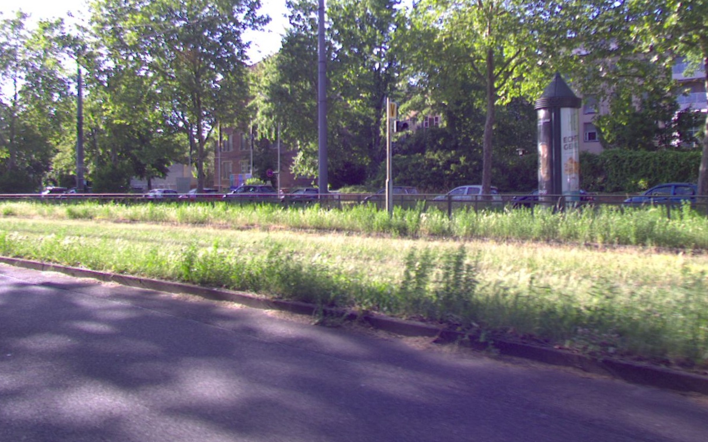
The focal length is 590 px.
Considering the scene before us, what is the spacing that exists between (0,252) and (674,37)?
1874 centimetres

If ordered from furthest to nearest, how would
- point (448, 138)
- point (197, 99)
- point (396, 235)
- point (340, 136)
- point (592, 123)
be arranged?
1. point (340, 136)
2. point (448, 138)
3. point (197, 99)
4. point (592, 123)
5. point (396, 235)

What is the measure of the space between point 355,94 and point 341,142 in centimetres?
2188

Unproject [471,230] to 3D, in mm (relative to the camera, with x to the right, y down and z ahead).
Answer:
(2628, 203, 12942)

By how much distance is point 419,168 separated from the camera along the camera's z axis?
4459 cm

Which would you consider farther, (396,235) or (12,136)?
(12,136)

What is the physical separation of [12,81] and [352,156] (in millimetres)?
33755

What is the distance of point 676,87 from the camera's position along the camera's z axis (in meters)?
21.3

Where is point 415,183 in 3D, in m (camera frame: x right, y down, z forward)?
(4.75, -2.83, 44.45)

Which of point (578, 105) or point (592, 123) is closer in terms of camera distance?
point (578, 105)

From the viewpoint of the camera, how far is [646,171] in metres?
35.5

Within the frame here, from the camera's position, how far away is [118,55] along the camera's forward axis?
39.1 metres

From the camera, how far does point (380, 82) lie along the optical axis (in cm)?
5459

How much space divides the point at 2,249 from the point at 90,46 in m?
34.7

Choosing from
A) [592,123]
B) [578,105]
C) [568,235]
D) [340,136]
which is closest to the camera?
[568,235]

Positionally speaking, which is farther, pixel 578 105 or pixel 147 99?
pixel 147 99

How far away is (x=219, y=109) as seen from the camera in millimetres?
37176

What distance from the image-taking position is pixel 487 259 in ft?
29.9

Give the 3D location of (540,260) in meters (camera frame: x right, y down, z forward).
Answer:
(2.73, 0.56, 8.48)

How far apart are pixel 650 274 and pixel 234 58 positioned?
3459 cm

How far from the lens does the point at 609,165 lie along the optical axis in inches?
1455

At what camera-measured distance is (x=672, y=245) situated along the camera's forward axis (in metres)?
10.3

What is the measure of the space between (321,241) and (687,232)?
6.89 m
